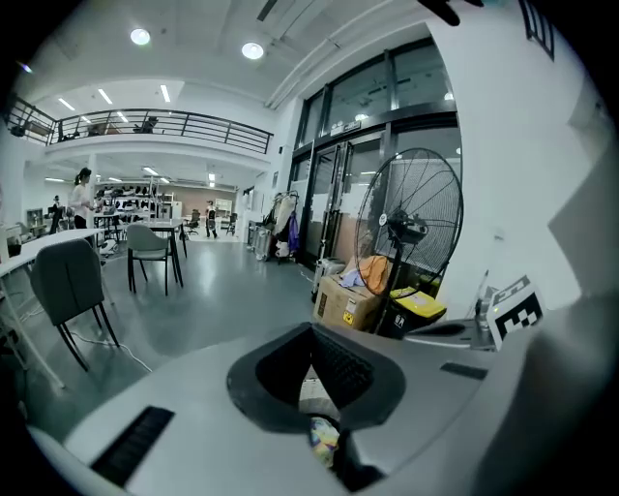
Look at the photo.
(1) the depth at the surface at column 314, row 220?
Solution: 2.96 metres
(2) How far is the surface at column 353, row 137 from me, looking through this camera?
Solution: 2.11 metres
(3) what depth is the surface at column 351, row 265 at
Solution: 1.59 metres
(4) How far does the surface at column 319, row 385 sit from the surface at column 221, row 332?
Solution: 0.99 metres
